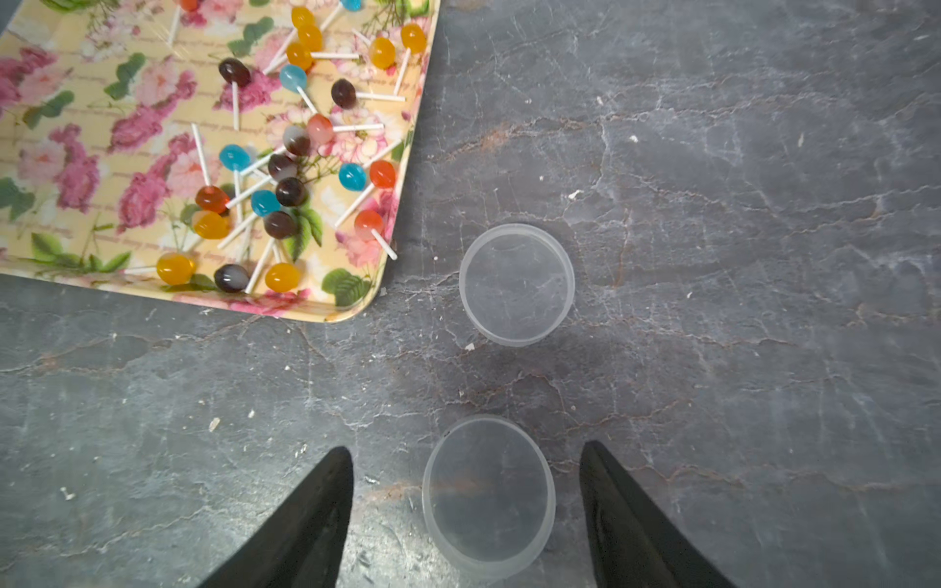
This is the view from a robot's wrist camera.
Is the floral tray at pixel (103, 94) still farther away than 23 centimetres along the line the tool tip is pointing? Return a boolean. False
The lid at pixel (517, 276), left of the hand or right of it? For the lid at pixel (517, 276), it's right.
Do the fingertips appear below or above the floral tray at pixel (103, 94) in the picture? In the picture, the fingertips are below the floral tray at pixel (103, 94).
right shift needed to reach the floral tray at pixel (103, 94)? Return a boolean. False
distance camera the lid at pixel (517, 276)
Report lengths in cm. About 16.5 centimetres.
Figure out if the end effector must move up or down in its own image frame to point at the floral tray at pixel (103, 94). Needs to go up.
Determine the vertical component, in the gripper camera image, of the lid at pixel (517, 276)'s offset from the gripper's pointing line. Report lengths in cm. Just 1.8 centimetres up.
